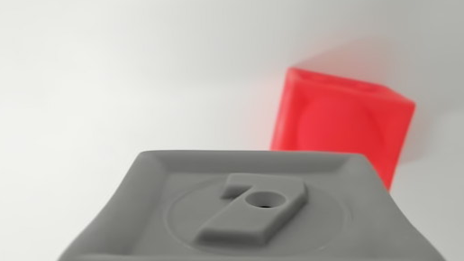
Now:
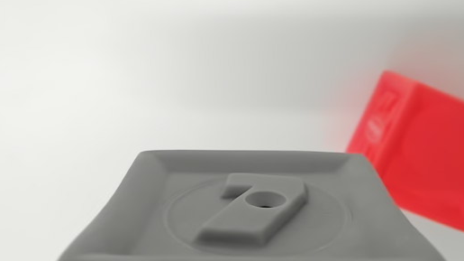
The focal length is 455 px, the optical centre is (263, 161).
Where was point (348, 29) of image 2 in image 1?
[244, 34]
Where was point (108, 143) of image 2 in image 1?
[40, 182]
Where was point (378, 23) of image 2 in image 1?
[272, 23]
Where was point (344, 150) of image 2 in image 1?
[268, 151]
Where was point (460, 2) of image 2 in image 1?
out of view
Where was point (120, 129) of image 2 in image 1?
[48, 167]
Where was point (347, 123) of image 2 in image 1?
[264, 124]
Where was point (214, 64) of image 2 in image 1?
[123, 90]
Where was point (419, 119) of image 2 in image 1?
[307, 114]
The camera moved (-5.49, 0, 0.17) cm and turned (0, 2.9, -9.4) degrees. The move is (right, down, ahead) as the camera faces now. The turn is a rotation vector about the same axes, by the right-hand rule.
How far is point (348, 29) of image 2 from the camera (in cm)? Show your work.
In image 1: (244, 34)
Lens distortion: small
Without the rotation = (244, 34) rotated by (0, -2.9, 9.4) degrees = (242, 30)
Parallax in x = 242 - 348 = -106 px
Pixels from centre = 242 - 263 = -21 px
Depth = (focal length × move right - pixels from centre × move ahead) / parallax = (455 × (-5.49) - (-21) × 0.17) / (-106) = (-2497.95 - (-3.57)) / (-106) = -2494.38 / (-106) = 23.5 cm
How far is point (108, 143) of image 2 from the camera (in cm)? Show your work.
In image 1: (40, 182)
Lens distortion: small
Without the rotation = (40, 182) rotated by (0, -2.9, 9.4) degrees = (10, 143)
Parallax in x = 10 - 108 = -98 px
Pixels from centre = 10 - 263 = -253 px
Depth = (focal length × move right - pixels from centre × move ahead) / parallax = (455 × (-5.49) - (-253) × 0.17) / (-98) = (-2497.95 - (-43.01)) / (-98) = -2454.94 / (-98) = 25.1 cm
